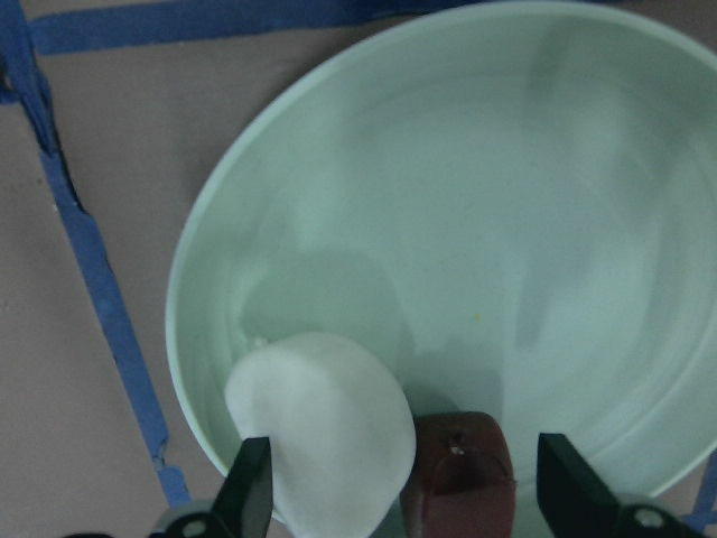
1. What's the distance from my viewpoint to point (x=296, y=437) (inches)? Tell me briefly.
From the lens, point (x=296, y=437) is about 5.7 in away.
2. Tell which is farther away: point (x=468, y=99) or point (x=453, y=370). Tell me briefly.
When point (x=468, y=99) and point (x=453, y=370) are compared by camera distance, the farther is point (x=453, y=370).
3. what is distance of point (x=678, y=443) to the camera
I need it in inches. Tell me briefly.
Point (x=678, y=443) has a depth from the camera of 7.7 in.
